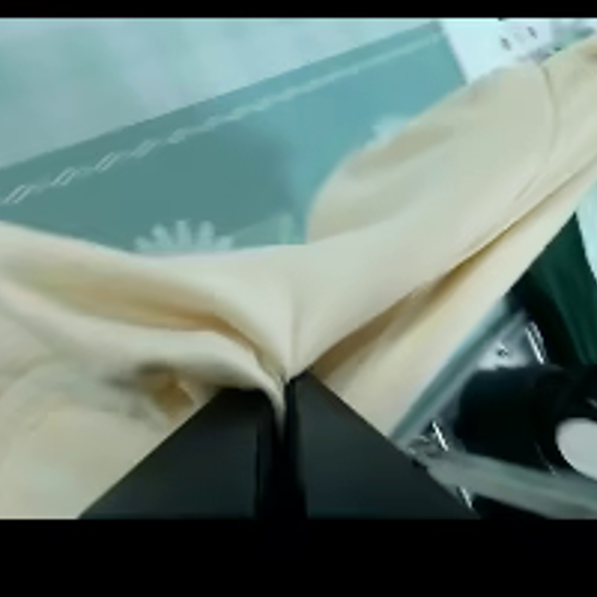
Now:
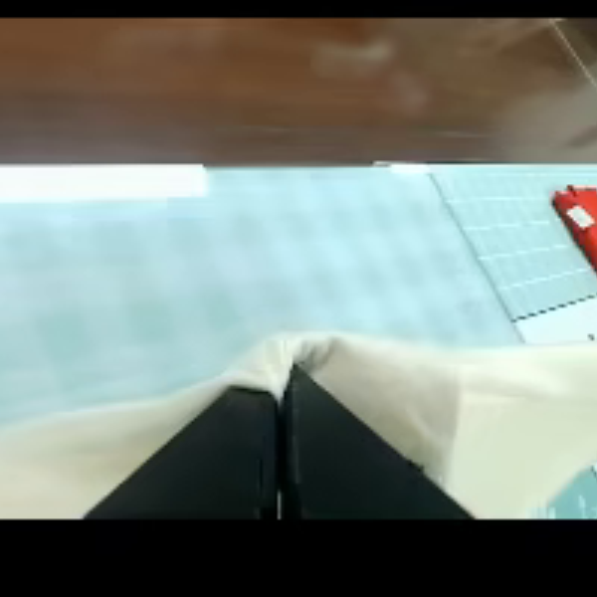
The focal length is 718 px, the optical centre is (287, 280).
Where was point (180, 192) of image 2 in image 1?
out of view
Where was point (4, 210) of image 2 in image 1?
out of view
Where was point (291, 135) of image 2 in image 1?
out of view
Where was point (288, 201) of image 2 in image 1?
out of view
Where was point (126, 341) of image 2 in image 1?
out of view
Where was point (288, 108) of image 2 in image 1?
out of view
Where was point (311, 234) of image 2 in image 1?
out of view
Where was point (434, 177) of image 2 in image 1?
out of view
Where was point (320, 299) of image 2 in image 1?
out of view
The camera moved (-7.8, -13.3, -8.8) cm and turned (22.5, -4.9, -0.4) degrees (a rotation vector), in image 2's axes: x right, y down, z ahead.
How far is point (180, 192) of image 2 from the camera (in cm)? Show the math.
In image 1: out of view, so can't triangulate
Depth: about 69.9 cm
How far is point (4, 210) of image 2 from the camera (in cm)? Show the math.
In image 1: out of view, so can't triangulate
Depth: about 56.7 cm
